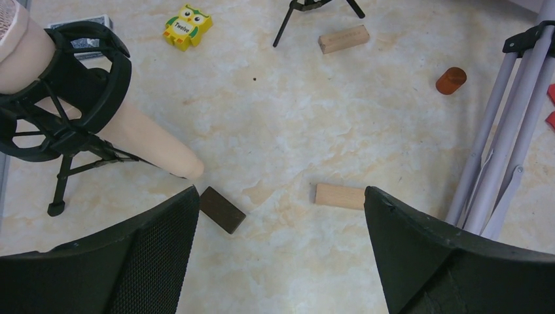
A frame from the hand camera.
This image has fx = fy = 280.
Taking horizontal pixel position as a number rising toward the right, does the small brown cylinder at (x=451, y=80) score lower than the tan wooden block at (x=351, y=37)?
no

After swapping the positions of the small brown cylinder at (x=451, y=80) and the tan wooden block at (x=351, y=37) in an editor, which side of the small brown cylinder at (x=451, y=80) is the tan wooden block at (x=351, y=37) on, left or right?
right

